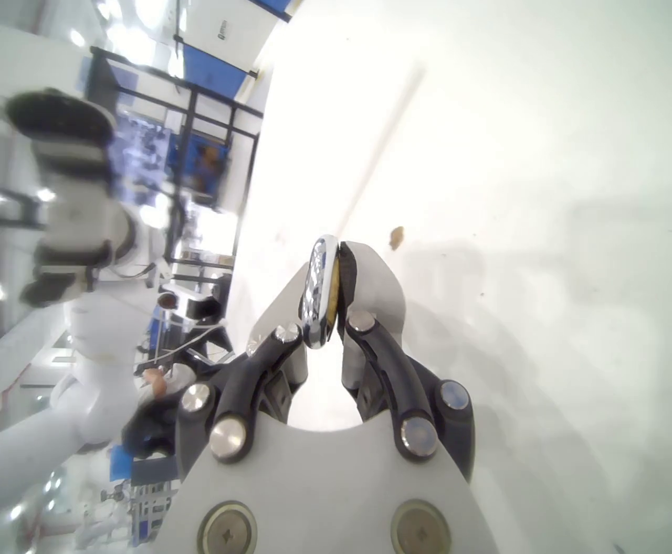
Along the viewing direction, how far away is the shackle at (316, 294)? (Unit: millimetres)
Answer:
About 92 mm.
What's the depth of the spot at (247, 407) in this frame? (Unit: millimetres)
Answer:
About 64 mm.
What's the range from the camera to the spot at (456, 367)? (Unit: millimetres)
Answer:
About 111 mm.
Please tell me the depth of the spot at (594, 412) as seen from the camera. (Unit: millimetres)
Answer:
About 70 mm.
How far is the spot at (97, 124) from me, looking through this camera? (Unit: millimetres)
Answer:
About 154 mm.
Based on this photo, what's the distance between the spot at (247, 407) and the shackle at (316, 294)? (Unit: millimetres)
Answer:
About 41 mm.
